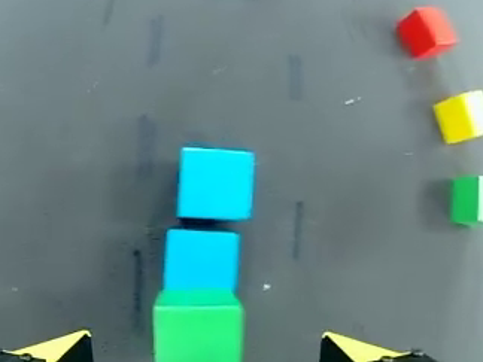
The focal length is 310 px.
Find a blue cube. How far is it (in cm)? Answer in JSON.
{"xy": [215, 182], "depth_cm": 13.2}
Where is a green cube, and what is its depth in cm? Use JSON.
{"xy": [199, 324], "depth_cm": 10.3}
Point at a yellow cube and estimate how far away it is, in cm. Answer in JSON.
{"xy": [464, 115], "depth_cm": 14.6}
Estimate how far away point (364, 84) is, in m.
0.168
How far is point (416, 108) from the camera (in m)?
0.170
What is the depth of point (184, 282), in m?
0.132
